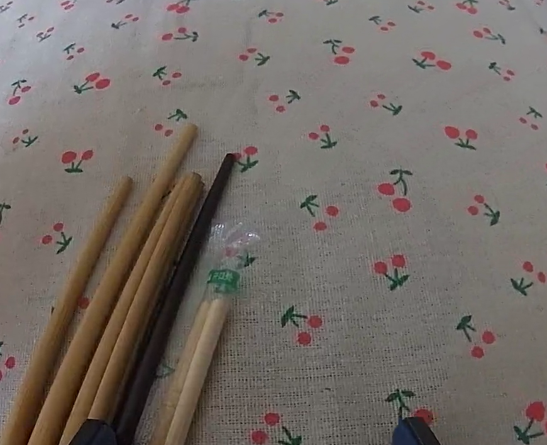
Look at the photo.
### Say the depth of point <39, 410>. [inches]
4.6 in

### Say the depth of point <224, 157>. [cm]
16.7 cm

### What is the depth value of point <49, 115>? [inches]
7.3 in

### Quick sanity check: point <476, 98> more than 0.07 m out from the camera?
yes

